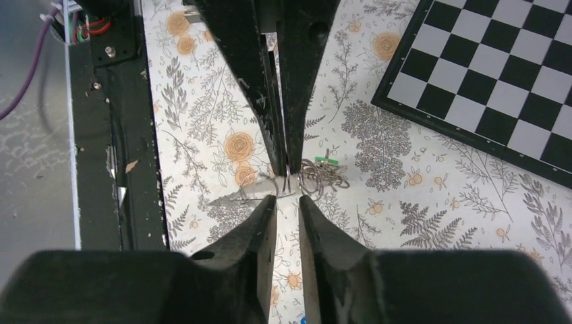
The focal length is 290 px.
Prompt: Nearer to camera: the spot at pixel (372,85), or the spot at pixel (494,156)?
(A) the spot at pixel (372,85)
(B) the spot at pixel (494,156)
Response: (B) the spot at pixel (494,156)

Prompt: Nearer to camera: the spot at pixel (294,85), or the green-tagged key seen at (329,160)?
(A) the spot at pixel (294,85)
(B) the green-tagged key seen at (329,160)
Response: (A) the spot at pixel (294,85)

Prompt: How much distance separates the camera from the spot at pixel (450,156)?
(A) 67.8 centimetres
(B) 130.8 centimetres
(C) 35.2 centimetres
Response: (C) 35.2 centimetres

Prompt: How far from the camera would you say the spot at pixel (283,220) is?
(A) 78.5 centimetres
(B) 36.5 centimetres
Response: (B) 36.5 centimetres

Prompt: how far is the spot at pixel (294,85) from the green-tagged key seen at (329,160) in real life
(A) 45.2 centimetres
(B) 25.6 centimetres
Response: (B) 25.6 centimetres

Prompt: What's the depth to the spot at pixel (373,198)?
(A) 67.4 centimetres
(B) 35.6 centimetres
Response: (B) 35.6 centimetres

